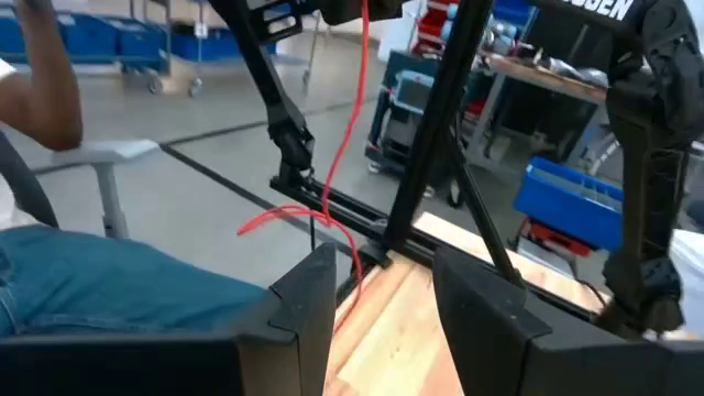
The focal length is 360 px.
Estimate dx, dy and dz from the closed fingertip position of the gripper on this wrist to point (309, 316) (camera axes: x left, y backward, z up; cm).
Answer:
(1.9, 4.3, -0.3)

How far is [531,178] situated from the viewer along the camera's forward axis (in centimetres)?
179.2

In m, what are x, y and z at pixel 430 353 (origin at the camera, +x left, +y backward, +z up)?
(-0.099, -0.457, -0.198)

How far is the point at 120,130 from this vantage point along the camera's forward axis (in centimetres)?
239.8

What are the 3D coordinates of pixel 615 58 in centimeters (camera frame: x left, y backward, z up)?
(-28.0, -37.8, 15.1)

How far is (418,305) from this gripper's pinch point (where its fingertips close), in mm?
451

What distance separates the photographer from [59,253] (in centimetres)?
60.2

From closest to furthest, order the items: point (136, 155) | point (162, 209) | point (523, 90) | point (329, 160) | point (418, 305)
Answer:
point (418, 305) < point (136, 155) < point (162, 209) < point (329, 160) < point (523, 90)

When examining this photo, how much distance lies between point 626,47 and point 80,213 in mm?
1987

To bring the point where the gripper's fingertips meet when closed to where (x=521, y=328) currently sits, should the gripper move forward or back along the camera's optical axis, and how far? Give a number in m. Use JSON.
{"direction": "back", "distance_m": 0.048}

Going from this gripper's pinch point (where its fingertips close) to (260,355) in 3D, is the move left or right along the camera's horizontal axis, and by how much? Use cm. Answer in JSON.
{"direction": "left", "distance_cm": 2.1}

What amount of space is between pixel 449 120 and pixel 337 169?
210.9 centimetres

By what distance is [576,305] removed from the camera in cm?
57.6

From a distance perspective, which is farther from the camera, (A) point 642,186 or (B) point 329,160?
(B) point 329,160

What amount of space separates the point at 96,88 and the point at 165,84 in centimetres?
52.6

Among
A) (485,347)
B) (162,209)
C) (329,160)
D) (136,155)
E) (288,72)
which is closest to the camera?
(485,347)

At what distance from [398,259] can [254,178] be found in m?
1.78

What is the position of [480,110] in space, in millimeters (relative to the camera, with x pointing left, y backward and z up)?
(-857, -2410, 604)

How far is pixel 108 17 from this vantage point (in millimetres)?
2969

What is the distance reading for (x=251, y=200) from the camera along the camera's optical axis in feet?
6.64

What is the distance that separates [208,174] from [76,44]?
1.61m

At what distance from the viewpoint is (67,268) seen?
0.59m

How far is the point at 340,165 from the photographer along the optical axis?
2.67m

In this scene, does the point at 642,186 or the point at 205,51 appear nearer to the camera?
the point at 642,186

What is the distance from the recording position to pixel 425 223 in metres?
0.73

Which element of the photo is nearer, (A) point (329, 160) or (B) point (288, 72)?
(A) point (329, 160)

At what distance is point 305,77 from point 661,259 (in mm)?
4599
